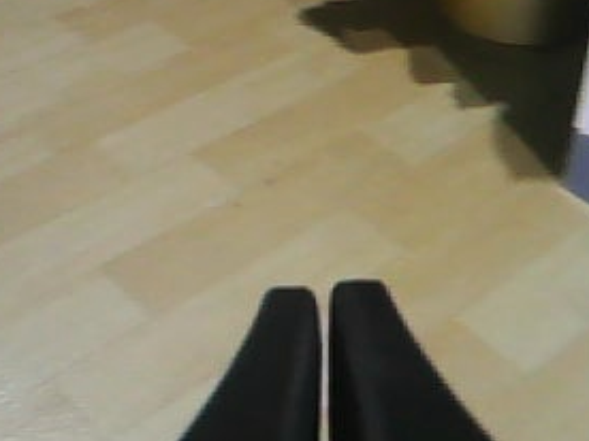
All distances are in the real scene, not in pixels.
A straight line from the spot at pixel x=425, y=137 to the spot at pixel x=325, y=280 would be 0.4 meters long.
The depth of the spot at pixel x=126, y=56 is 1.8 meters.
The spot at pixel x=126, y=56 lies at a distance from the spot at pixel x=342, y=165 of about 0.5 meters.
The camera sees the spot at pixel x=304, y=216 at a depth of 1.5 meters.
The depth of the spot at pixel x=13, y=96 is 1.7 meters.
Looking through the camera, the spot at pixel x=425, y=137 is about 1.7 meters away.
